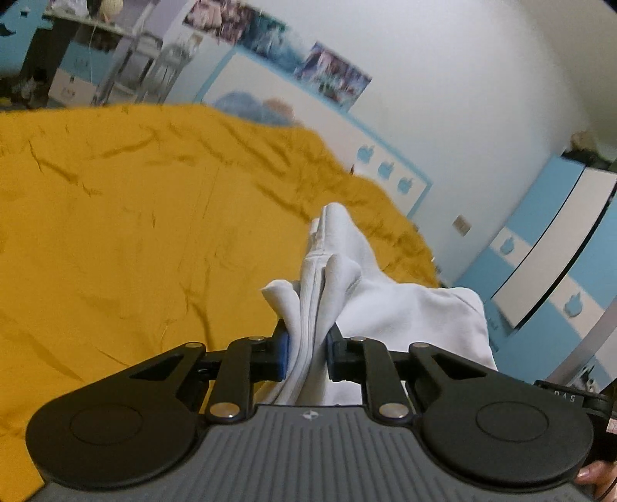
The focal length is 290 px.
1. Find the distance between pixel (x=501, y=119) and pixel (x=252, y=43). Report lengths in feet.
Estimated: 6.2 feet.
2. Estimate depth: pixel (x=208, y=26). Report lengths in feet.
Close to 4.4 feet.
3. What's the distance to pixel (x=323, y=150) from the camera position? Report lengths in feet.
About 4.4 feet from the camera.
